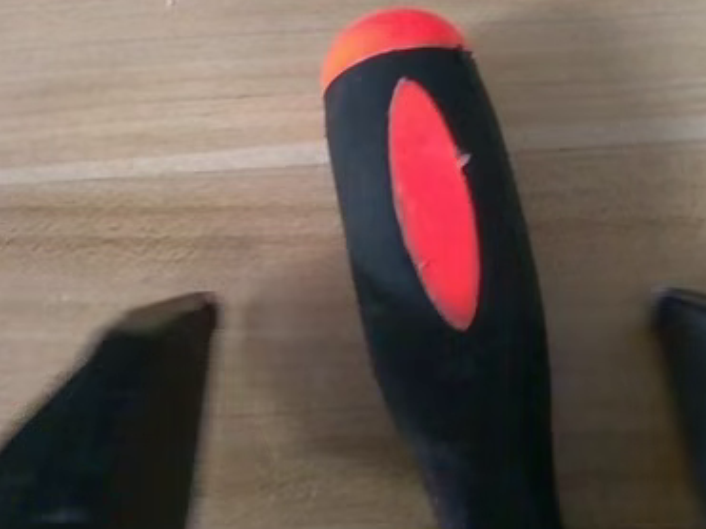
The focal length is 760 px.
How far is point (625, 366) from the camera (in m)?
0.105
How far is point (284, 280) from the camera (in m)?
0.112
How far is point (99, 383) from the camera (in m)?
0.076
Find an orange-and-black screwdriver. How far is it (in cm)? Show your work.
Pixel: (434, 221)
Endpoints: (374, 363), (542, 330)
Span in pixels = √((542 − 374)² + (363 − 330)²) = 171 px
True span ≈ 2.1 cm
Distance = focal length × true span ÷ span in pixels = 760 × 2.1 ÷ 171 = 9.3 cm
